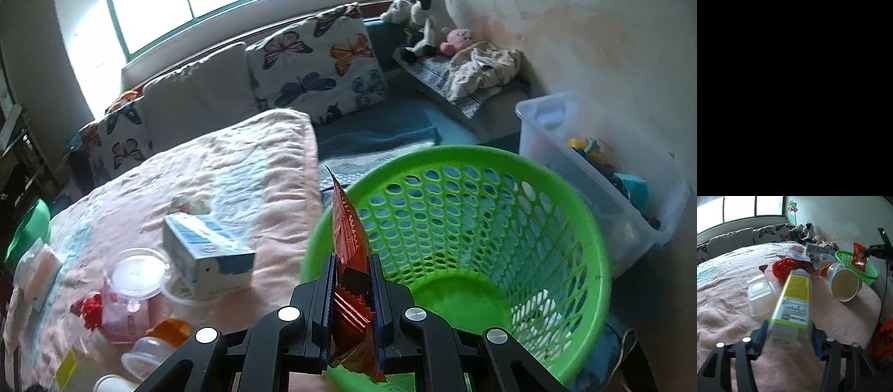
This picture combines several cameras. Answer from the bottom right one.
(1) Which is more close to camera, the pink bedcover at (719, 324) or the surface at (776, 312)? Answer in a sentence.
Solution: Of the pink bedcover at (719, 324) and the surface at (776, 312), nearest the camera position is the surface at (776, 312).
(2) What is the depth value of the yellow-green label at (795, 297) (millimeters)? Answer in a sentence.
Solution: The z-distance from the camera to the yellow-green label at (795, 297) is 115 mm.
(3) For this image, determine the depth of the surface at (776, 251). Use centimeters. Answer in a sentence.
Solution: The camera is separated from the surface at (776, 251) by 41.0 cm.
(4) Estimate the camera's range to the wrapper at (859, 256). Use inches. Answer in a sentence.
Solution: Along the camera's viewing axis, the wrapper at (859, 256) is 12.0 in out.
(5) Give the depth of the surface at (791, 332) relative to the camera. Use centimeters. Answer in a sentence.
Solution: Looking through the camera, the surface at (791, 332) is about 8.6 cm away.
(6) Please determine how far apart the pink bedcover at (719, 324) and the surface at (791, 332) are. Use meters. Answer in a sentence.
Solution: From the pink bedcover at (719, 324) to the surface at (791, 332) it is 0.140 m.
